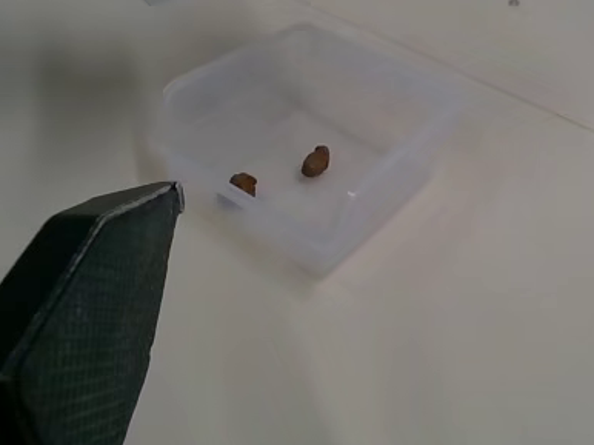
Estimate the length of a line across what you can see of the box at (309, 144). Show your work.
Real span ≈ 14.7 cm
Endpoints: (171, 84), (416, 190)
Apparent span = √((416 - 171)² + (190 - 84)²) = 267 px
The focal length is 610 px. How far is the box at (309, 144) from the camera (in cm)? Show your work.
Depth = focal length × real span / apparent span = 610 × 14.7 / 267 = 33.6 cm
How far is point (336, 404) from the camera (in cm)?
21.1
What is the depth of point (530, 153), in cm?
34.2
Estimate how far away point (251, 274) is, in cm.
25.3
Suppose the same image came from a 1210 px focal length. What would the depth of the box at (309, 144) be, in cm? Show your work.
Depth = focal length × real span / apparent span = 1210 × 14.7 / 267 = 66.6 cm
